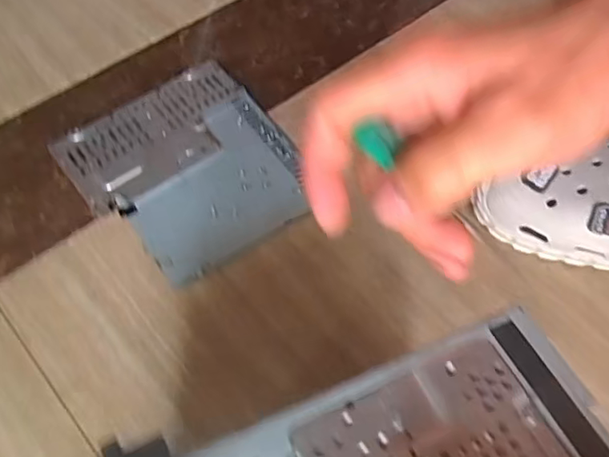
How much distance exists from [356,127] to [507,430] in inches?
4.95

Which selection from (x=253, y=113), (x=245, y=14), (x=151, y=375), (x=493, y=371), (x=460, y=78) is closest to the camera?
(x=460, y=78)

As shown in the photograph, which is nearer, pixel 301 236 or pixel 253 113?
pixel 301 236

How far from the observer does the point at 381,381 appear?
0.216 m

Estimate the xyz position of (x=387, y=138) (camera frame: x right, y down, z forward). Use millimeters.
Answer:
(31, -33, 208)

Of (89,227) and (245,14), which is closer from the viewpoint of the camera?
(89,227)

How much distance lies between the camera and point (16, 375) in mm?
402

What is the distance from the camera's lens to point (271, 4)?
61.2 cm

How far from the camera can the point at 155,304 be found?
1.410 feet

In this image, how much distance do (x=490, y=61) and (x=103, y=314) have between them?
13.39 inches

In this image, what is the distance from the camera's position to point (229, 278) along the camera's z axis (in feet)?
1.449

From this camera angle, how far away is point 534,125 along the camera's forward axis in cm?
18.5

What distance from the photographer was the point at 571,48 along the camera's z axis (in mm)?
192

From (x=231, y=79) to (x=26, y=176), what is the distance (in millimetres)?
205

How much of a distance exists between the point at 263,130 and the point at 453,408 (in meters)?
0.353

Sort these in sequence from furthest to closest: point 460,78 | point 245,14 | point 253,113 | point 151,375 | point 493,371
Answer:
1. point 245,14
2. point 253,113
3. point 151,375
4. point 493,371
5. point 460,78

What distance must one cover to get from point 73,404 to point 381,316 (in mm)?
227

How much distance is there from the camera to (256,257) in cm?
44.9

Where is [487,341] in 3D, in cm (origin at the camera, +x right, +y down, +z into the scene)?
(7.5, 4.6, 23.1)

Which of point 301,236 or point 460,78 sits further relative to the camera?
point 301,236

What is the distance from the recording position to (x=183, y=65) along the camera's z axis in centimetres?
55.6

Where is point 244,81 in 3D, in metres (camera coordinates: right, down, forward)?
(-0.058, -0.142, 0.545)

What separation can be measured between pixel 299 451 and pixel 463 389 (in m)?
0.068
